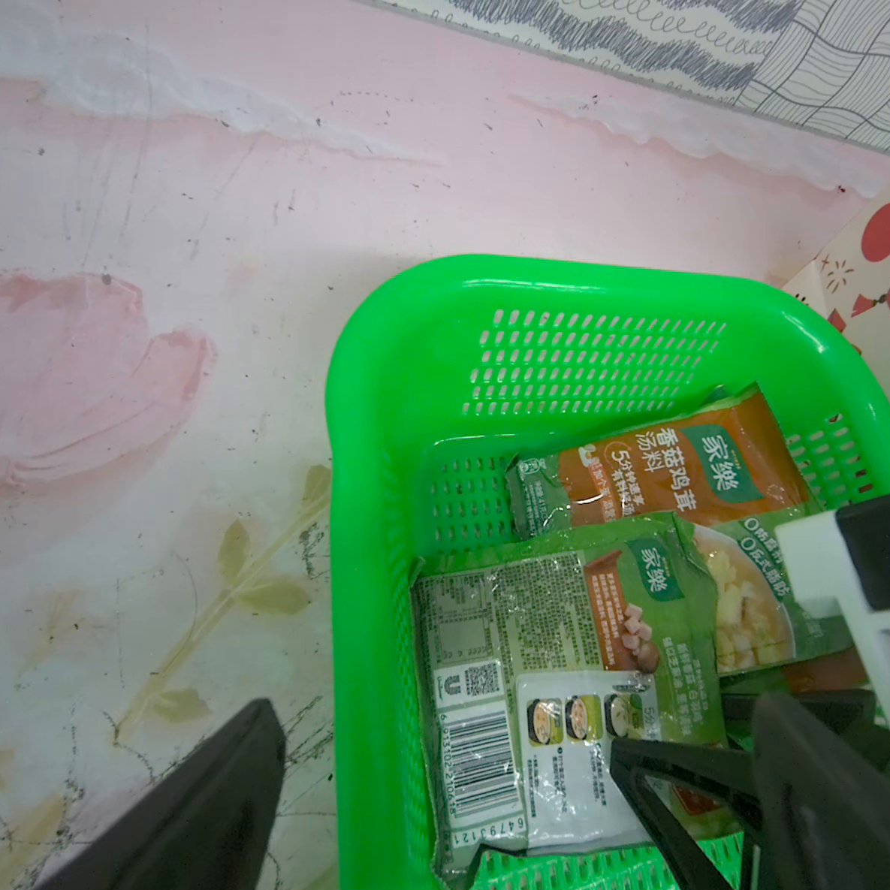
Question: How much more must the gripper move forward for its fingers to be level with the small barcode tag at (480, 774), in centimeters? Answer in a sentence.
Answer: The fingertips would draw level with the small barcode tag at (480, 774) after a forward move of 6.5 centimeters.

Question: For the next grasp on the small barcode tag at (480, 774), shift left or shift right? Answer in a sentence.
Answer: Measured against the claw, the small barcode tag at (480, 774) lies left.

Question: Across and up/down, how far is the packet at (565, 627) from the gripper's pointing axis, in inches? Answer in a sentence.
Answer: It's 0.8 inches right and 3.4 inches down in the gripper's frame.

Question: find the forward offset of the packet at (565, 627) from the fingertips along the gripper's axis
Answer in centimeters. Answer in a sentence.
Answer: Projected onto the approach axis, the distance from the fingertips to the packet at (565, 627) comes to 10.7 centimeters.

